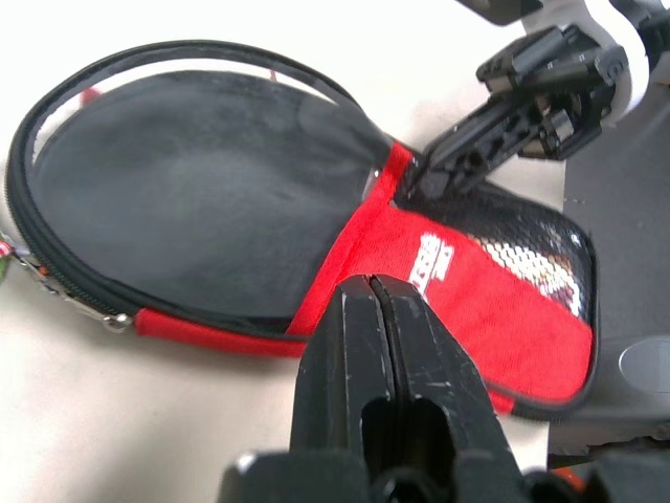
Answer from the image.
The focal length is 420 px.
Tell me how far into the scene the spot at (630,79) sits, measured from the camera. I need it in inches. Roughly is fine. 7 in
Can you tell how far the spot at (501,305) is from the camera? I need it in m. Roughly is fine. 0.19 m
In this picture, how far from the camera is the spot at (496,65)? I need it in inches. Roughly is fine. 7 in
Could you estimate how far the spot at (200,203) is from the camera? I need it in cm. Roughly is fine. 17 cm
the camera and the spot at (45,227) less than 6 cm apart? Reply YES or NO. NO
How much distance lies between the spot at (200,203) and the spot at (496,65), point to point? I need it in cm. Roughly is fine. 14 cm
